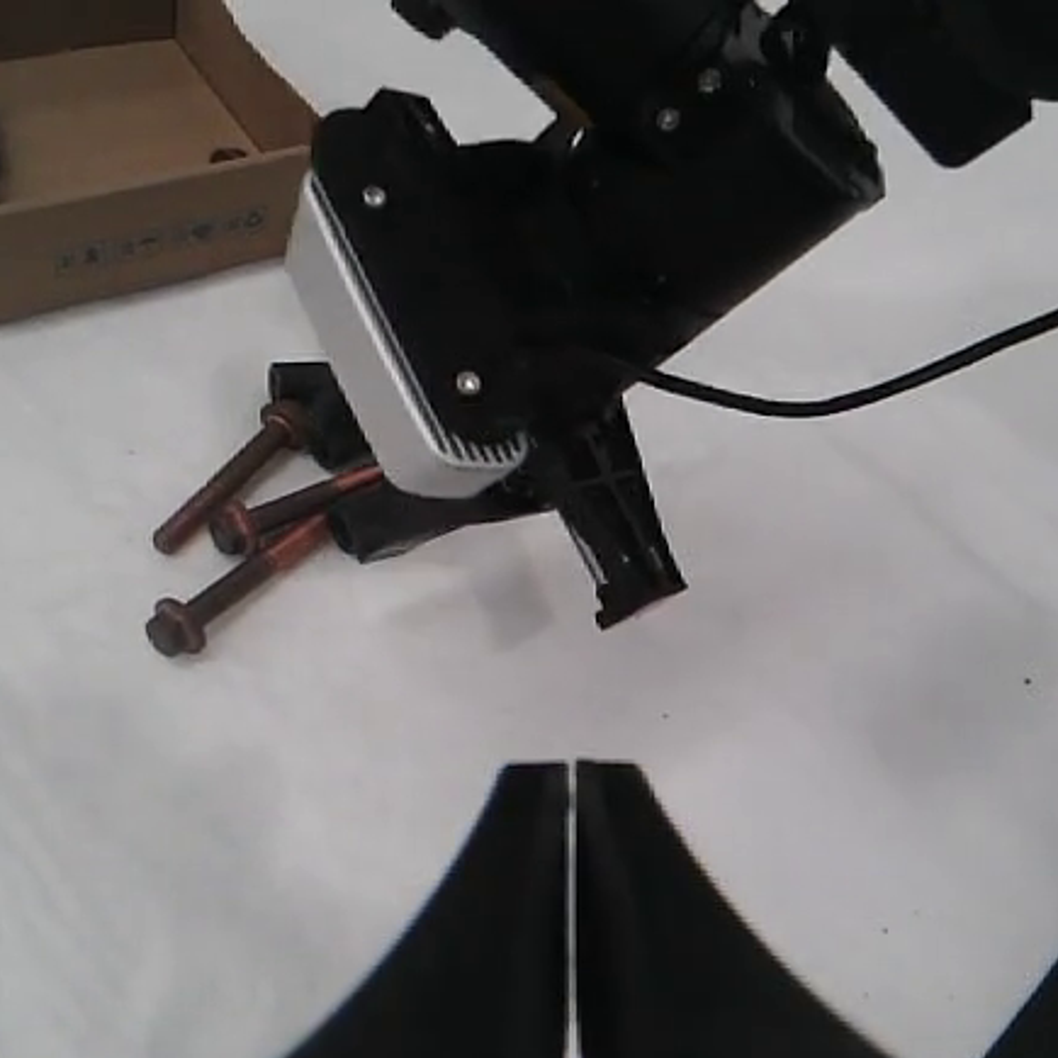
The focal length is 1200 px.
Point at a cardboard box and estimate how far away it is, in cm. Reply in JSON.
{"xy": [115, 96], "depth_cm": 50.5}
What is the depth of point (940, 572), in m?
0.479
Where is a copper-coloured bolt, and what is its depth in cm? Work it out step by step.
Position in the image: (242, 524)
Edge pixels: (214, 542), (345, 472)
Span in the image = sqrt((345 - 214)^2 + (542 - 472)^2) = 149 px
Actual span ≈ 5.1 cm
Depth = focal length * actual span / span in the image = 1200 * 5.1 / 149 = 41.1 cm
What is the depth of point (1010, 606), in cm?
47.9
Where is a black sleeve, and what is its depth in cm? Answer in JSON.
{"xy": [1056, 49], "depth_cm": 21.7}
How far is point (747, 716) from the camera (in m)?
0.416
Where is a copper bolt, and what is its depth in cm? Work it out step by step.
Position in the image: (283, 424)
Edge pixels: (159, 551), (300, 410)
Span in the image = sqrt((300 - 159)^2 + (551 - 410)^2) = 199 px
Actual span ≈ 7.1 cm
Depth = focal length * actual span / span in the image = 1200 * 7.1 / 199 = 42.8 cm
